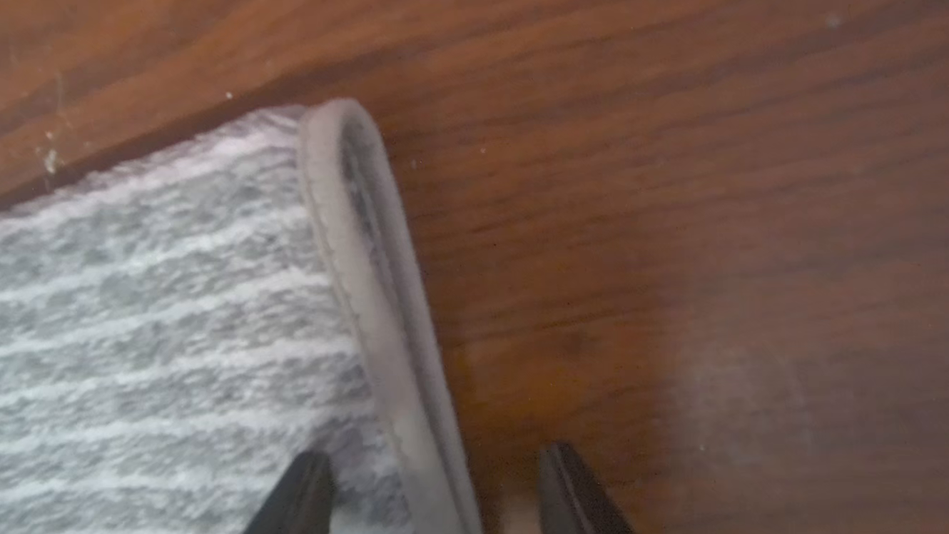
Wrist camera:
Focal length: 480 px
Operator: Are my finger tips less than 9 cm off from the doubled edging @ (379,290)? Answer yes or no.
Robot: Yes
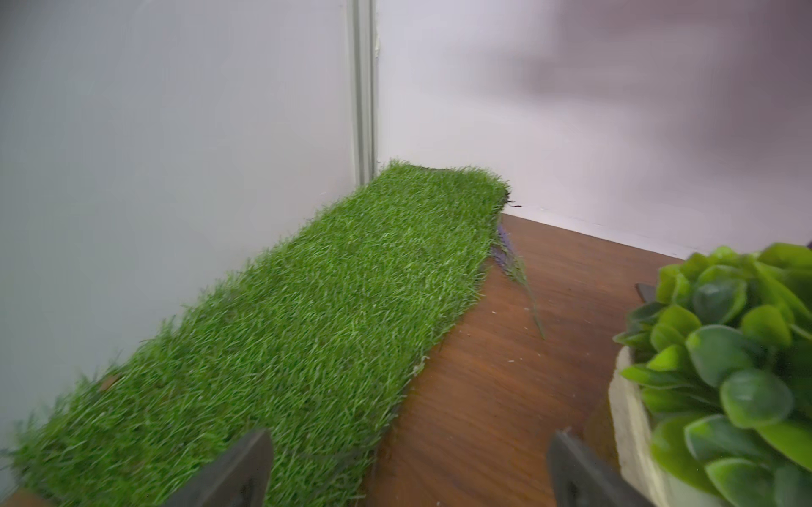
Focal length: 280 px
Operator: Are my finger tips less than 6.5 cm off from the round leafy plant @ (724,373)? Answer yes or no.
Robot: No
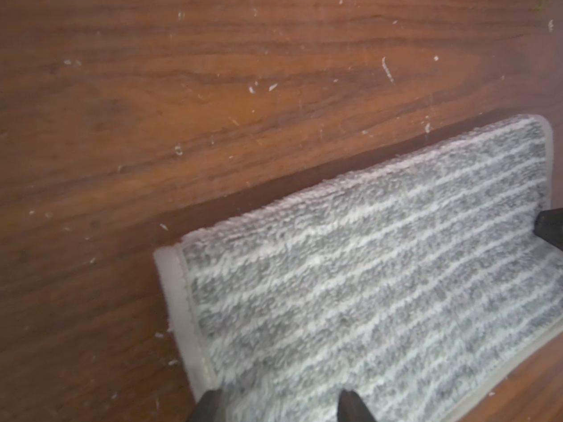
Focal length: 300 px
Operator: Are my finger tips less than 3.9 cm off from the fabric @ (383,288)? Answer yes or no.
Robot: No
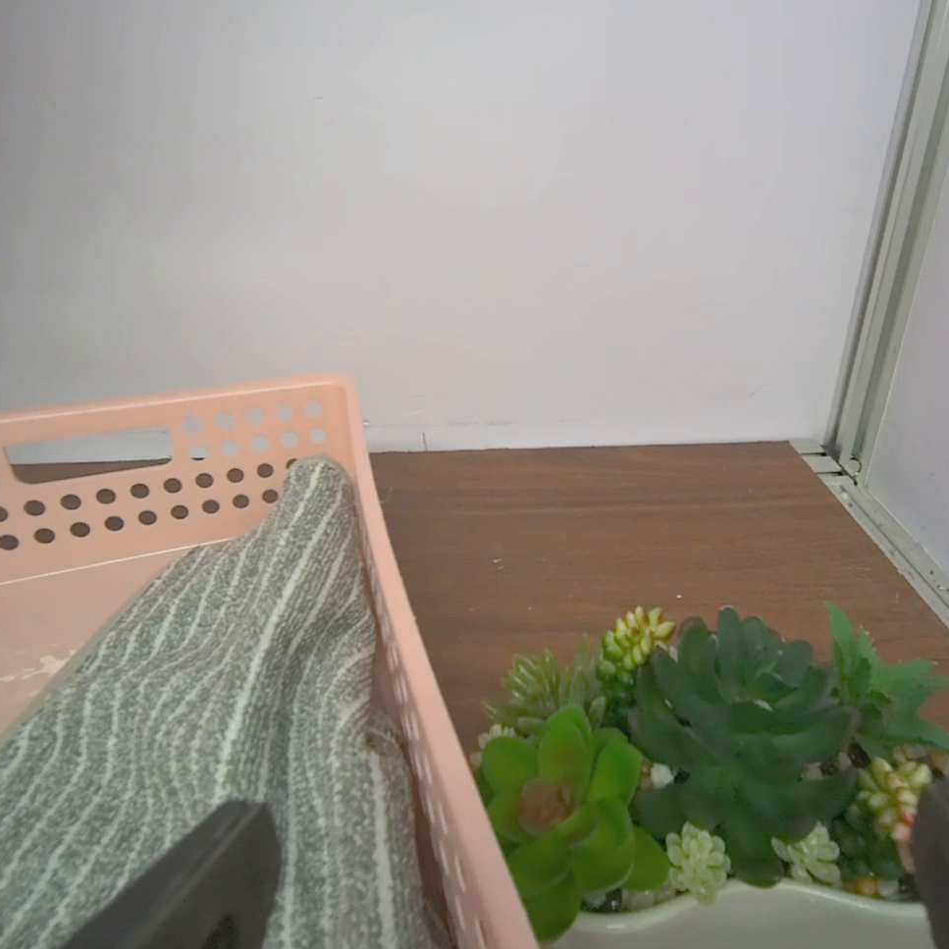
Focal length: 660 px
Operator: Are my finger tips less than 9 cm off from the dishcloth @ (214,725)? Answer yes or no.
Robot: No
